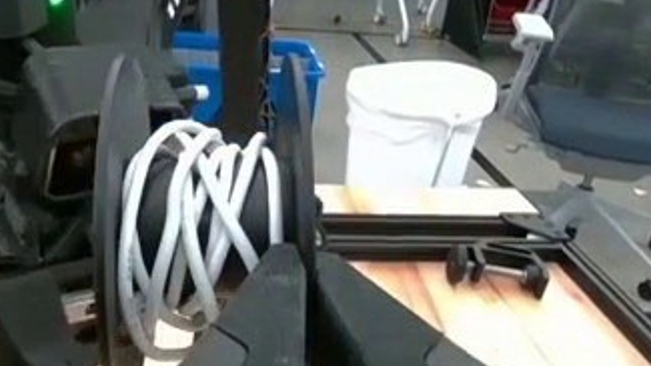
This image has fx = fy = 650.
Prompt: Report the depth value at the surface at column 237, row 351. In mm, please.
Response: approximately 69 millimeters

Prompt: Report the depth value at the black reel located at column 201, row 235. In mm, please.
Response: approximately 121 millimeters

Prompt: Report the depth value at the surface at column 595, row 243. In mm, please.
Response: approximately 2361 millimeters

Prompt: Report the depth value at the surface at column 47, row 5. In mm, please.
Response: approximately 240 millimeters

Prompt: Report the depth value at the surface at column 253, row 277. In mm, please.
Response: approximately 92 millimeters

Prompt: Report the depth value at the surface at column 611, row 57. In mm, please.
Response: approximately 2305 millimeters

